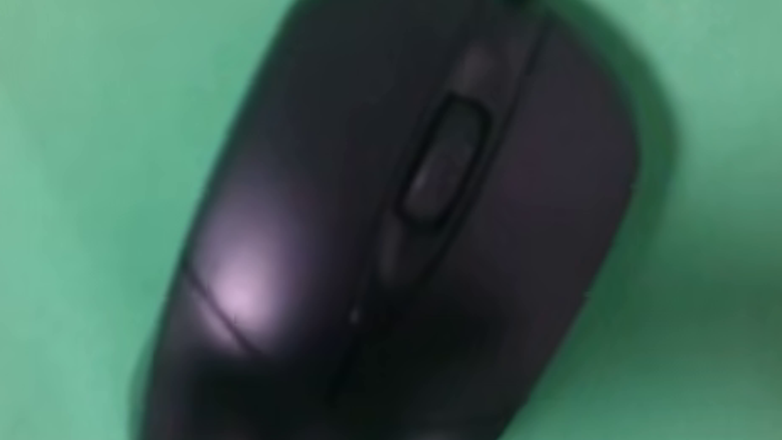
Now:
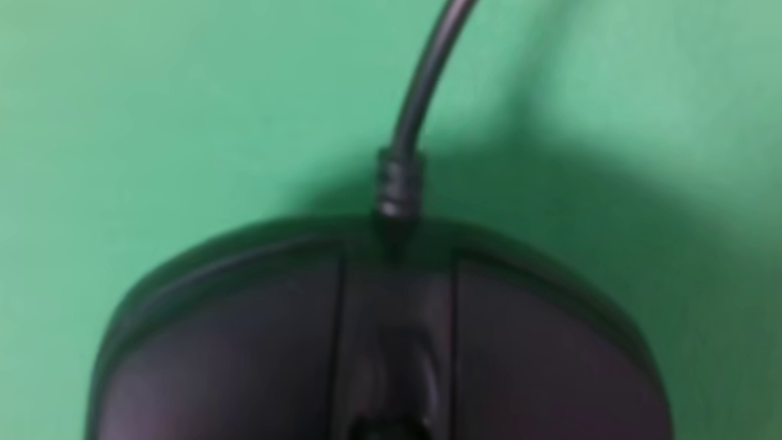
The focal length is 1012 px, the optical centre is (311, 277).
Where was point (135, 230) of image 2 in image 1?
[217, 26]
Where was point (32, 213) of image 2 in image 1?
[133, 4]
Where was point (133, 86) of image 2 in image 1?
out of view
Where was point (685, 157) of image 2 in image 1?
out of view
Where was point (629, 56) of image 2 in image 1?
out of view
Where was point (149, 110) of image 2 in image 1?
out of view
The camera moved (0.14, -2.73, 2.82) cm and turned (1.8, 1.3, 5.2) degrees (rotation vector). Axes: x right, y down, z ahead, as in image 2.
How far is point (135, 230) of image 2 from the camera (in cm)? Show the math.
Same point in image 1: (217, 26)
Lens distortion: small
Corrected for the turn = (217, 26) rotated by (-1.8, -1.3, -5.2) degrees = (174, 69)
Shift in y = 69 − 230 = -161 px
Pixels from centre = 69 − 277 = -208 px
Depth = (focal length × move down − pixels from centre × move ahead) / shift = (1012 × (-2.73) − (-208) × 2.82) / (-161) = (-2762.76 − (-586.56)) / (-161) = -2176.2 / (-161) = 13.5 cm
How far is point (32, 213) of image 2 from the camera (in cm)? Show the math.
Same point in image 1: (133, 4)
Lens distortion: small
Corrected for the turn = (133, 4) rotated by (-1.8, -1.3, -5.2) degrees = (88, 55)
Shift in y = 55 − 213 = -158 px
Pixels from centre = 55 − 277 = -222 px
Depth = (focal length × move down − pixels from centre × move ahead) / shift = (1012 × (-2.73) − (-222) × 2.82) / (-158) = (-2762.76 − (-626.04)) / (-158) = -2136.72 / (-158) = 13.5 cm
